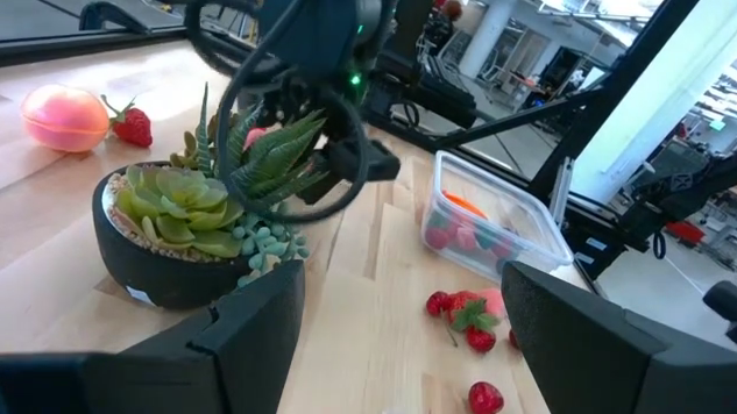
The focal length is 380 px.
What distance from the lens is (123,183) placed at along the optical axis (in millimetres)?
200

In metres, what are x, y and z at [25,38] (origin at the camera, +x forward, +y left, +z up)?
(0.381, 0.346, 0.169)

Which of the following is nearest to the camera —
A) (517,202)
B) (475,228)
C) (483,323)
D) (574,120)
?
(483,323)

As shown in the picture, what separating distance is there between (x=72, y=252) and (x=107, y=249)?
0.07 meters

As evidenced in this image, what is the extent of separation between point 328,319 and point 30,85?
1.144 feet

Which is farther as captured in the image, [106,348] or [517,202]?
[517,202]

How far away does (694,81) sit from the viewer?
2333 millimetres

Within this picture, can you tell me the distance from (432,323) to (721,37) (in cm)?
301.6

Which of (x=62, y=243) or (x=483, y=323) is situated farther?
(x=483, y=323)

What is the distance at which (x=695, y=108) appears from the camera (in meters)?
2.58

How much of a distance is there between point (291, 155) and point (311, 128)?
2.1 centimetres

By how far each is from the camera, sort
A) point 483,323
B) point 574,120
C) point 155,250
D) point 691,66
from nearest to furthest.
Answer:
point 155,250, point 483,323, point 574,120, point 691,66

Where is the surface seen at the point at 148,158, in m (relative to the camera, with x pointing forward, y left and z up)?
(0.335, 0.196, 0.043)

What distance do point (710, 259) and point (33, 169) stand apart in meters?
4.07

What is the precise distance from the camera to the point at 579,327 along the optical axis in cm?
7.3

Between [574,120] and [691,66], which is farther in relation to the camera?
[691,66]

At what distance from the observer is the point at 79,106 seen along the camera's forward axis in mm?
285

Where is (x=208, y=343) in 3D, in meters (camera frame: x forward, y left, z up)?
(0.060, 0.026, -0.022)

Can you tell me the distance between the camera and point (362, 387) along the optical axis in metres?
0.24

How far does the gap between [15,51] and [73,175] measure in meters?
0.19

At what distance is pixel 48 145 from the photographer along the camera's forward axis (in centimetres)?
28.5

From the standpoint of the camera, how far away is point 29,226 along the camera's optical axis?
0.759 feet

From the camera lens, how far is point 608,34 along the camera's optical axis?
3.17 metres
